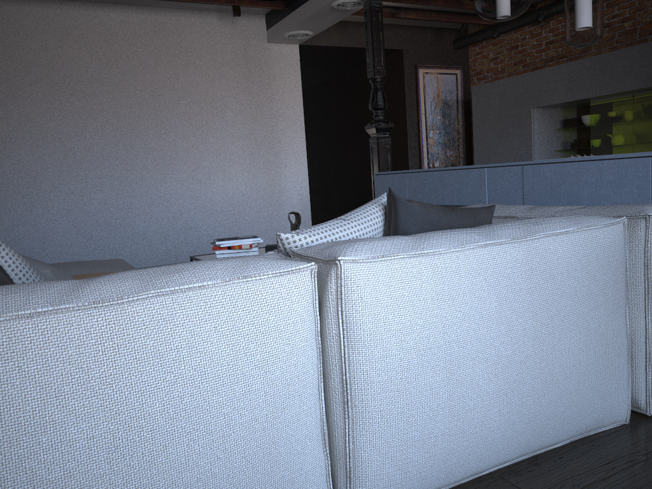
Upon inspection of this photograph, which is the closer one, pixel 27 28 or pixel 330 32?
pixel 27 28

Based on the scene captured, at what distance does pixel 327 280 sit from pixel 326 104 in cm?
850

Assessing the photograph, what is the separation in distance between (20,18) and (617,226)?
225 inches

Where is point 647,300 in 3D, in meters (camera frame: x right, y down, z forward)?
(1.01, 0.17, 1.77)

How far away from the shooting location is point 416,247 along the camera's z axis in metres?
1.41

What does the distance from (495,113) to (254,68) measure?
9.38 ft

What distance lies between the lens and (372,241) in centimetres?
140

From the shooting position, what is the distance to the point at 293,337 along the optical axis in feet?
3.96

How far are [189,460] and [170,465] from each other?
0.12 ft

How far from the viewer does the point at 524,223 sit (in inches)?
64.9

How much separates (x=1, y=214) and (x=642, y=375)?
557cm

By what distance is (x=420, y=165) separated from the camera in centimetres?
764

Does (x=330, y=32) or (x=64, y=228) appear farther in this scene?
(x=330, y=32)

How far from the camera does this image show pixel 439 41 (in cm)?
765

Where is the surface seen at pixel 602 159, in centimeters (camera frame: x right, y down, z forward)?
(143, -46, 291)

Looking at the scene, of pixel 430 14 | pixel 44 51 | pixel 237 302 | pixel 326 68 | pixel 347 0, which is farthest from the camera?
pixel 326 68

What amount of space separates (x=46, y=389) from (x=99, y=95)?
5430 mm

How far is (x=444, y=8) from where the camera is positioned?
6750mm

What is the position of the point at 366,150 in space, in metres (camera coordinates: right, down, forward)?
(0.61, -1.47, 8.49)

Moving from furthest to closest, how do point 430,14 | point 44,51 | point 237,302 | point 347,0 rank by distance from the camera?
point 430,14 > point 44,51 > point 347,0 > point 237,302

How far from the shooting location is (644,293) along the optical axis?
177 cm

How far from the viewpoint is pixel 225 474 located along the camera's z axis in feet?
3.69
